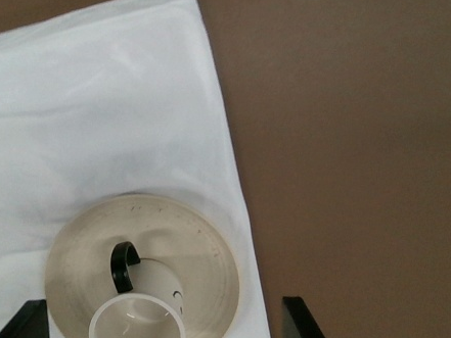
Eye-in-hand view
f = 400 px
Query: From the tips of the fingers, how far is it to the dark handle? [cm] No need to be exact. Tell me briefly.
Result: From the end effector fingertips to the dark handle it is 25 centimeters.
